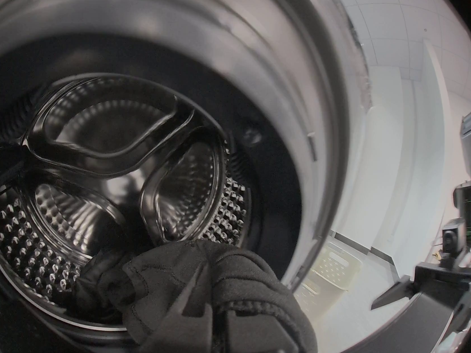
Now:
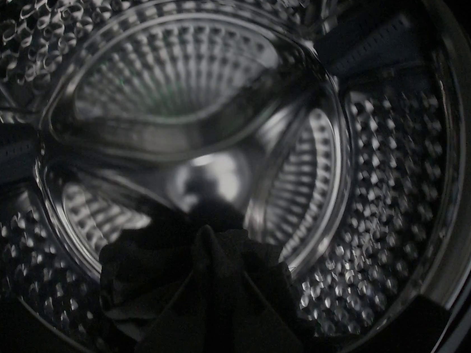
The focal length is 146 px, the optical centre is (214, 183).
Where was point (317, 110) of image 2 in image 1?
[197, 142]
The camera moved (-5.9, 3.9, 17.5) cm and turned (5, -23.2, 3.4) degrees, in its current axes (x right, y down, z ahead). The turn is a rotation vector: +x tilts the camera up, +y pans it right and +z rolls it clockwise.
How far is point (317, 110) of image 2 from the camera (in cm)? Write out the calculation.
Same point in image 1: (197, 142)
Lens distortion: too large to triangulate
Depth by eye ≈ 18.2 cm
